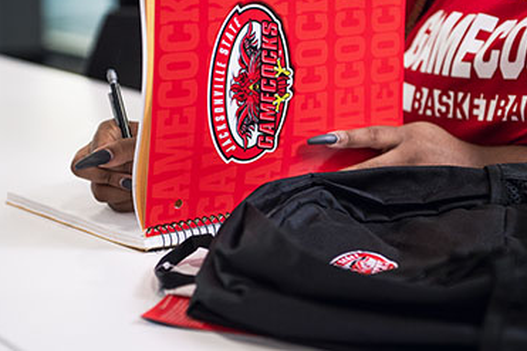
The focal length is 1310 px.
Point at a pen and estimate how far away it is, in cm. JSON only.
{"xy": [118, 104], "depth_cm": 123.9}
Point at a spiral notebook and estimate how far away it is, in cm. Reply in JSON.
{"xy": [257, 77], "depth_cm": 119.1}
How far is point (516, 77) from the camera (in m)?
1.389
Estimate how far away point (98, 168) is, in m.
1.214
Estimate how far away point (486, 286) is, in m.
0.922
